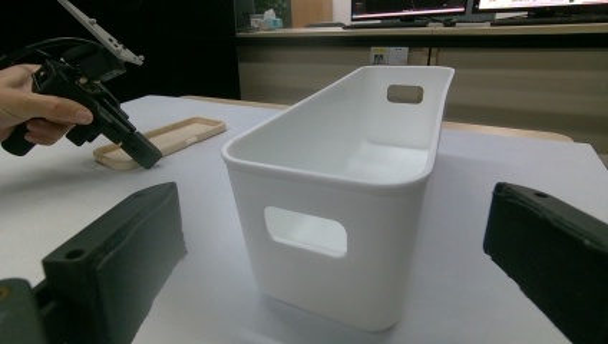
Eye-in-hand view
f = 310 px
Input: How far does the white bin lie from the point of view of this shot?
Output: 12.0 cm
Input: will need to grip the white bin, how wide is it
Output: 9.0 cm
